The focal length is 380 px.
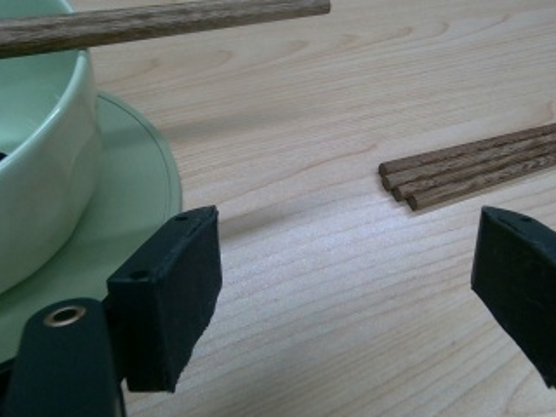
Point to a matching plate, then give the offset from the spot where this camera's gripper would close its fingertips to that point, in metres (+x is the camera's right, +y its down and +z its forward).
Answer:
(138, 186), offset (-0.079, -0.016, 0.053)

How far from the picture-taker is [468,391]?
129 mm

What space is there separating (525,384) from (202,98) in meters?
0.195

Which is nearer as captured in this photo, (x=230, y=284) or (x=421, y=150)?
(x=230, y=284)

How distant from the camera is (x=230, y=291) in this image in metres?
0.145

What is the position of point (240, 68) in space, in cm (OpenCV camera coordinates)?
(-2.1, -8.1, 22.0)

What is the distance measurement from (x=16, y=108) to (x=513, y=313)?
0.182 metres

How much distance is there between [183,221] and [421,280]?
108 mm

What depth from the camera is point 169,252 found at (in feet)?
0.244

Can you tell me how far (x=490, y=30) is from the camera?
272 mm

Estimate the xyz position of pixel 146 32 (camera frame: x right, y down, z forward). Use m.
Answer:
(-0.037, -0.050, 0.109)

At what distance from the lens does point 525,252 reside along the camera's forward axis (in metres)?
0.073

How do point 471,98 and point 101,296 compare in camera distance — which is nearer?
point 101,296

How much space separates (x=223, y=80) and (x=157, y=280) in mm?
169

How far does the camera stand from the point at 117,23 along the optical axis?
10.6 cm

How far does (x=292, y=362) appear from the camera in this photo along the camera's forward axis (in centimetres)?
13.2

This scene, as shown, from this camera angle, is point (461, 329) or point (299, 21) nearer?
point (461, 329)

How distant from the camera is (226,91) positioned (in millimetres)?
209
